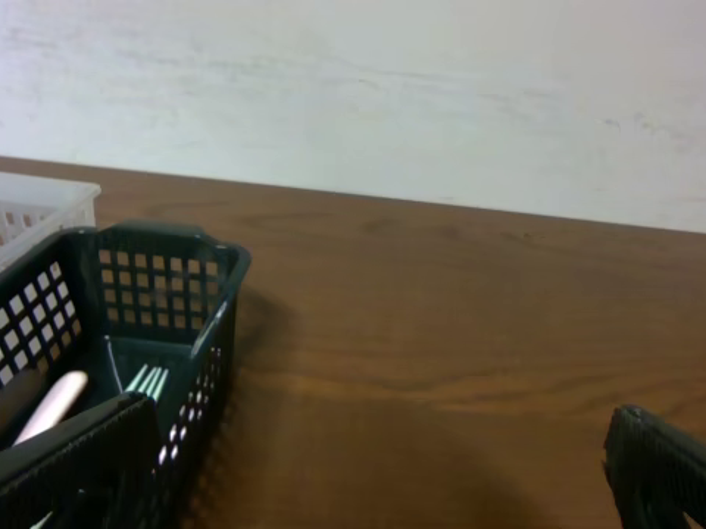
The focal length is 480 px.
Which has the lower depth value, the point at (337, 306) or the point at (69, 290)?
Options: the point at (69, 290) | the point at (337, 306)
the point at (69, 290)

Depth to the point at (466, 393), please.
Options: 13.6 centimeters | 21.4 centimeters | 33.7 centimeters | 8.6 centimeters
33.7 centimeters

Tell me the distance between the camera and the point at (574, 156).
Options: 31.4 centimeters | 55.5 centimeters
55.5 centimeters

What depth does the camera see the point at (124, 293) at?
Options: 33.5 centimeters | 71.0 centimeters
33.5 centimeters

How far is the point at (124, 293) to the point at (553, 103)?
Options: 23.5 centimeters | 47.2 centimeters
47.2 centimeters

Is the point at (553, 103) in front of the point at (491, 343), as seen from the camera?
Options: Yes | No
No

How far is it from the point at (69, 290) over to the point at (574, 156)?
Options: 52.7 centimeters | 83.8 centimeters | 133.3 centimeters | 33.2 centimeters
52.7 centimeters

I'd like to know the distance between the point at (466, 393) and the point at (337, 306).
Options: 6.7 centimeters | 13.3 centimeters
13.3 centimeters

